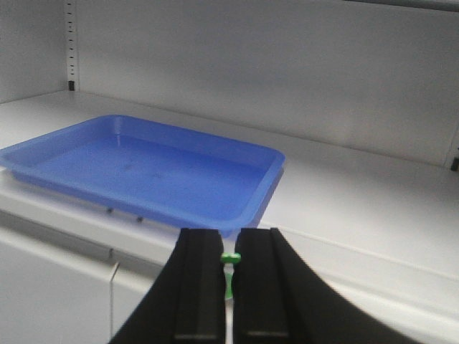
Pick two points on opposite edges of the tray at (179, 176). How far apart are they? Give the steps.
Actual size: about 33.0 cm
Edges: (25, 141), (269, 197)
Apparent size = sqrt((269 - 25)^2 + (197 - 141)^2) = 250 px
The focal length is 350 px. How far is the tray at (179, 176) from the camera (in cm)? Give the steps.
Distance = focal length * actual size / apparent size = 350 * 33.0 / 250 = 46.2 cm
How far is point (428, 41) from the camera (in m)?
0.61
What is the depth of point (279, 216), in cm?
43.3
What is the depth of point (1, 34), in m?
0.69
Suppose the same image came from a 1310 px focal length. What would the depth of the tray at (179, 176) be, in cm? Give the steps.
Distance = focal length * actual size / apparent size = 1310 * 33.0 / 250 = 172.9 cm
